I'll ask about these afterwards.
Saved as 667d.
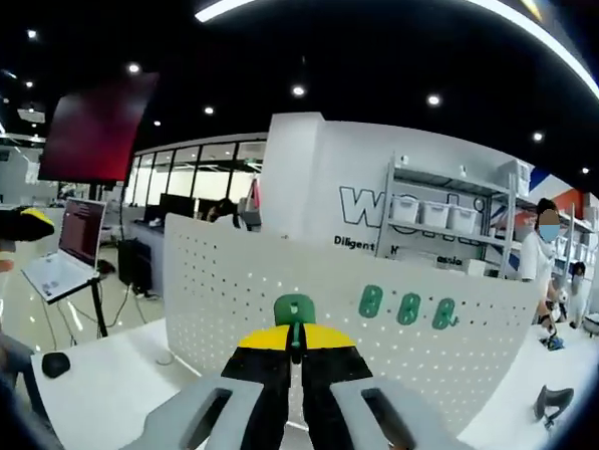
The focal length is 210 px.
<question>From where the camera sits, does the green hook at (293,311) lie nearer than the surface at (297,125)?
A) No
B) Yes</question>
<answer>B) Yes</answer>
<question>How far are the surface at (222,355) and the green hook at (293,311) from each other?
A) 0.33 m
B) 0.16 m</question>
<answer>A) 0.33 m</answer>
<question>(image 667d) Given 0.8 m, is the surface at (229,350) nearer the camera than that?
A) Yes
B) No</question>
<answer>A) Yes</answer>
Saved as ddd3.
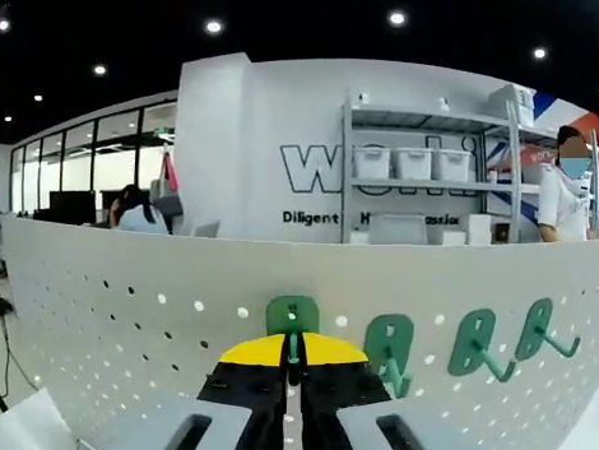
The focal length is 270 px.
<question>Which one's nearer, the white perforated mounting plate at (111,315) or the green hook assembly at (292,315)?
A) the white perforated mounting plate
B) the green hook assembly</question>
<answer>B) the green hook assembly</answer>
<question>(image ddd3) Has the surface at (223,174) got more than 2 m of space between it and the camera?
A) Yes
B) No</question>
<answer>A) Yes</answer>
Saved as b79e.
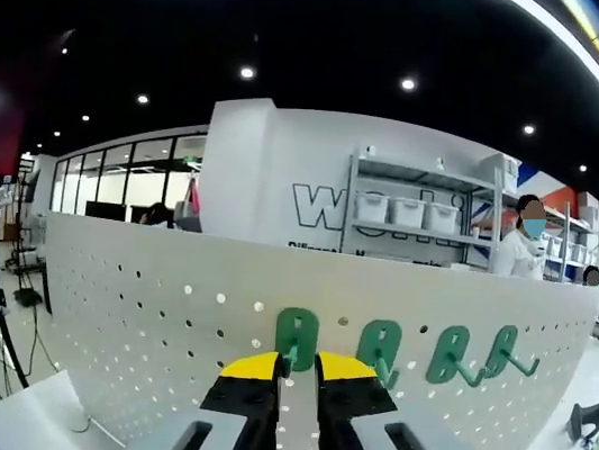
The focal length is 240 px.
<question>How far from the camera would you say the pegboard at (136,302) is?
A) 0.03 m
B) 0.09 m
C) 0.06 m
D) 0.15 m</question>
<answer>D) 0.15 m</answer>
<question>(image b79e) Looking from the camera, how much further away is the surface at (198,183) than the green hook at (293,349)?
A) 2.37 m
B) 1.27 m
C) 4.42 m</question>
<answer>A) 2.37 m</answer>
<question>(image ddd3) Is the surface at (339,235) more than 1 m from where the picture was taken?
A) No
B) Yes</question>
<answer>B) Yes</answer>
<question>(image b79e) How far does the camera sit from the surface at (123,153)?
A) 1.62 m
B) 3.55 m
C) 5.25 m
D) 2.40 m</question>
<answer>B) 3.55 m</answer>
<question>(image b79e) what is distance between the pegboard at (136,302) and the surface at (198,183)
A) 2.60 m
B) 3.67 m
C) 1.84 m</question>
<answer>A) 2.60 m</answer>
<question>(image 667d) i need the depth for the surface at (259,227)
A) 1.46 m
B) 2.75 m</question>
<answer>B) 2.75 m</answer>
